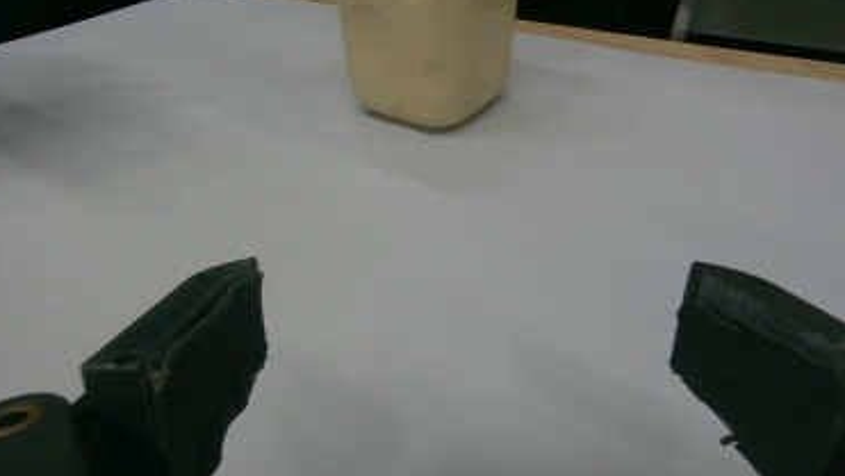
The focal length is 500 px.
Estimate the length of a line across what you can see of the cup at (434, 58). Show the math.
Real size ≈ 9.8 cm
Opposite edges: (347, 58), (511, 58)
Size in the image = 511 - 347 = 164 px
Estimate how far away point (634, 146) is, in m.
0.273
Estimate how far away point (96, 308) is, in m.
0.201
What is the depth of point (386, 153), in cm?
28.0
